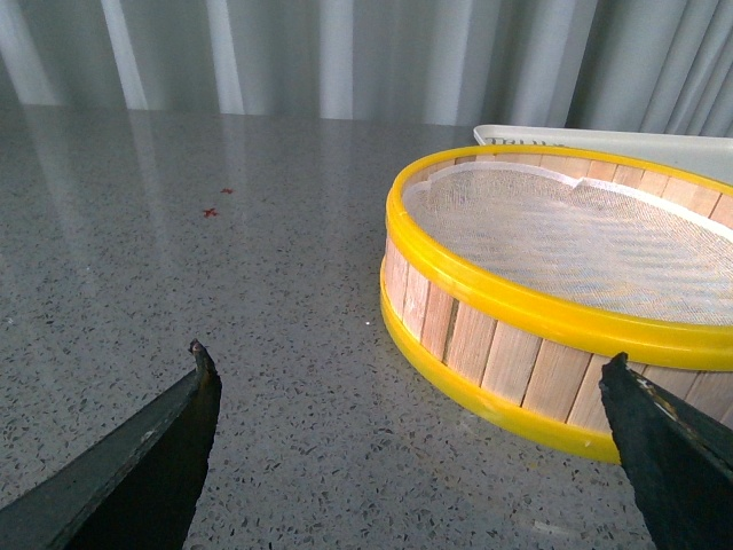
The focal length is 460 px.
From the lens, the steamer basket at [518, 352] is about 17.8 cm away.
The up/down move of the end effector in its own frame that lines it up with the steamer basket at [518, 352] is 4.4 cm down.
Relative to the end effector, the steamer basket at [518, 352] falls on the right.
